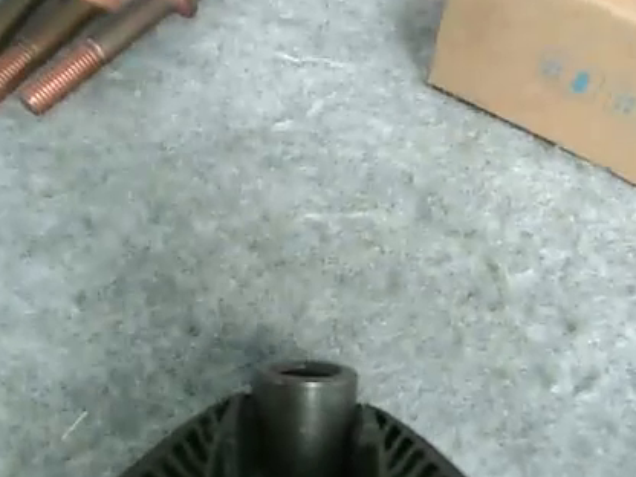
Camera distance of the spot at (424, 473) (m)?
Estimated at 0.103 m.
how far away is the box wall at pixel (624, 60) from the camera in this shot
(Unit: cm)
18.9 cm, roughly.
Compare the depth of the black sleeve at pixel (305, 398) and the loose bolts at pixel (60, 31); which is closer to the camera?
the black sleeve
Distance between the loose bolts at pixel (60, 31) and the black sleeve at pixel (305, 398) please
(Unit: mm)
It comes to 175 mm.
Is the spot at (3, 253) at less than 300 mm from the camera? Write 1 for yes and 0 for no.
1
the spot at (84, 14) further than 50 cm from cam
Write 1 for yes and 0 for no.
0
